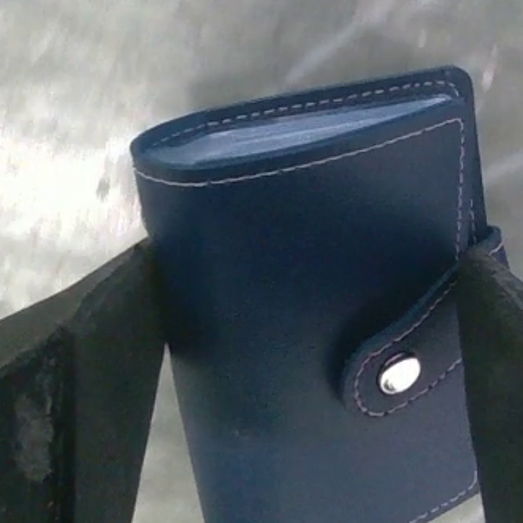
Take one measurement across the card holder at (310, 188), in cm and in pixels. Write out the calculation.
Physical size ≈ 6.0 cm
Opposite edges: (170, 352), (451, 298)
Size in pixels = sqrt((451 - 170)^2 + (352 - 298)^2) = 286 px
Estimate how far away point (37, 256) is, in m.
0.160
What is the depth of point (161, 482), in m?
0.183
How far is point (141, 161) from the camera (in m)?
0.128
